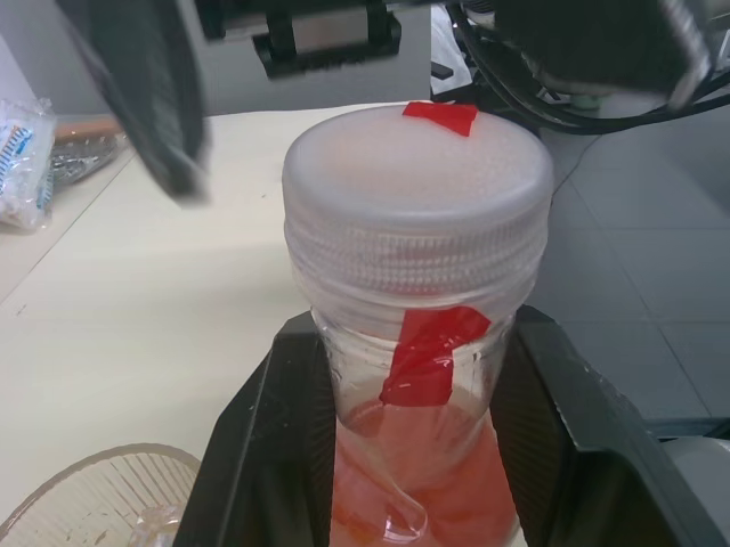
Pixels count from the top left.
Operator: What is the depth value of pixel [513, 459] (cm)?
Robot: 7.1
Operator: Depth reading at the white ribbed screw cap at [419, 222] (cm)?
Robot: 5.3
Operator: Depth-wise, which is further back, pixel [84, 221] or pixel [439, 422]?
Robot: pixel [84, 221]
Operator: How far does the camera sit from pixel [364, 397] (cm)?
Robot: 7.0
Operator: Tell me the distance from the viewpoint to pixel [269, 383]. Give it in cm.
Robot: 6.5
